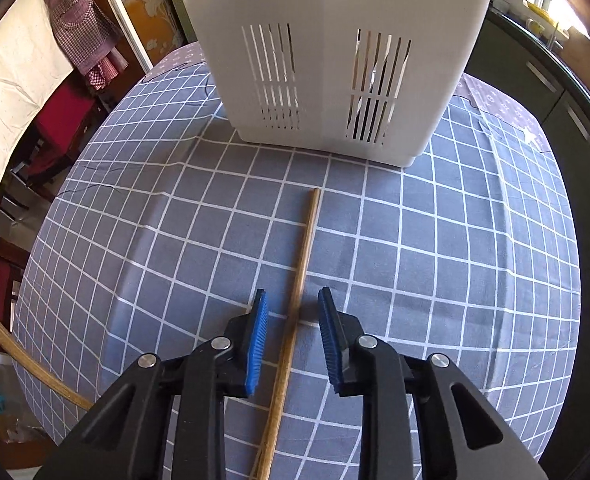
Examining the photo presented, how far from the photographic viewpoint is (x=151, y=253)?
0.476 feet

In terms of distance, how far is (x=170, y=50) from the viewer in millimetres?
899

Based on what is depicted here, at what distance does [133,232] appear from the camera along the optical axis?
15.3 centimetres

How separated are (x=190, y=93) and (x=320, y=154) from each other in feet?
0.546

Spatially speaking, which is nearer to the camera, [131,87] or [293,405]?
[293,405]

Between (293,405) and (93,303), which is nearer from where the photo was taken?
(293,405)

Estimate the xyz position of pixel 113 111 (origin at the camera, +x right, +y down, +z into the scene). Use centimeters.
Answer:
(-24.3, -17.4, 22.4)

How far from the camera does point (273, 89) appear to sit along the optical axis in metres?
0.116

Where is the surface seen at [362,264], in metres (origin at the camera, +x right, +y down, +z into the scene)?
(0.038, 0.014, 0.134)

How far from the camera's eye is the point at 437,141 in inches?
6.42

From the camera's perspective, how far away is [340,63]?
0.296ft

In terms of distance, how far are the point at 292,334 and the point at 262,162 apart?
115mm

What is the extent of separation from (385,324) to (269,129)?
0.463ft

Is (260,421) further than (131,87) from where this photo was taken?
No

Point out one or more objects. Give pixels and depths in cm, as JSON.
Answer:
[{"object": "holder", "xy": [330, 58], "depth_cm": 8.9}]

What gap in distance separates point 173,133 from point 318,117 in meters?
0.138

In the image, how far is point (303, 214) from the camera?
14.7 cm

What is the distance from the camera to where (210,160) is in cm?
16.8
